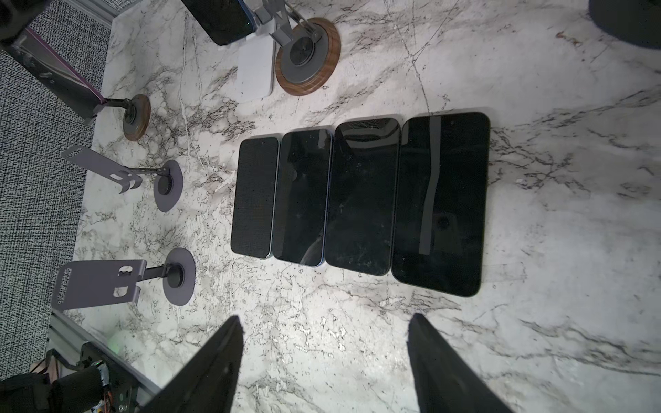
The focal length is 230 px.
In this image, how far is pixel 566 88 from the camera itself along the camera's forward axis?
0.590 feet

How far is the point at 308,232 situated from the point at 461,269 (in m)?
0.149

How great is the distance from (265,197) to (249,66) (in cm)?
18.5

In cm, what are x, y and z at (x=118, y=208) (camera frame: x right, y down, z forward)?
(-42.2, 2.2, 48.3)

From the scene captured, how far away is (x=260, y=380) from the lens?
0.909 ft

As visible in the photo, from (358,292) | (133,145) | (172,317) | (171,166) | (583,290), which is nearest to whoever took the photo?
(583,290)

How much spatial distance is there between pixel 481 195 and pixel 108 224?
2.177 feet

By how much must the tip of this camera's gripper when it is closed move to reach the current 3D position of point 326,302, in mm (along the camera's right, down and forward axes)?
(7, 55, 156)

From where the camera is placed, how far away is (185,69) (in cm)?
42.5

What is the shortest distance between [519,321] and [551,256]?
52 millimetres

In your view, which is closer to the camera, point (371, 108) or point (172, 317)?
point (371, 108)

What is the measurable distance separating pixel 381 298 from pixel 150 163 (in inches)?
18.43

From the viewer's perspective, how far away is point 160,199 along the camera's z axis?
412 millimetres

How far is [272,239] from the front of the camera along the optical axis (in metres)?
0.283

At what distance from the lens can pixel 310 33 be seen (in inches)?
11.23

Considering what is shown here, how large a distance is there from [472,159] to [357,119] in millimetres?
119

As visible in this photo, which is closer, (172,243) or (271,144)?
(271,144)

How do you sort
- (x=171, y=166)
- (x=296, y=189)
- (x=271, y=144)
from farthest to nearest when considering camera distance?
(x=171, y=166), (x=271, y=144), (x=296, y=189)

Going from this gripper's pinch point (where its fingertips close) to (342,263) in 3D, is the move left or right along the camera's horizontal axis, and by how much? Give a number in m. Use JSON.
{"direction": "right", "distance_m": 0.023}

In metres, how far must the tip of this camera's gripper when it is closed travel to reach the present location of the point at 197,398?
0.047

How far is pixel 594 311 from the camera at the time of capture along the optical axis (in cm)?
16.0

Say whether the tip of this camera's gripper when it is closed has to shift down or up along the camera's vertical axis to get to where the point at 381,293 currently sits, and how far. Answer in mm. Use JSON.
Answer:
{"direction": "down", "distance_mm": 37}

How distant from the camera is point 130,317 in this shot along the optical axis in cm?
41.8

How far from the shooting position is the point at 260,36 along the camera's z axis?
33.3cm

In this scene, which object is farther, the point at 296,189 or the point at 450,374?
the point at 296,189

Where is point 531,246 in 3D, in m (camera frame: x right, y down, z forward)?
(0.164, 0.036, 0.179)

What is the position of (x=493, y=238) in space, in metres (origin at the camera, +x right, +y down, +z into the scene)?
(0.143, 0.031, 0.190)
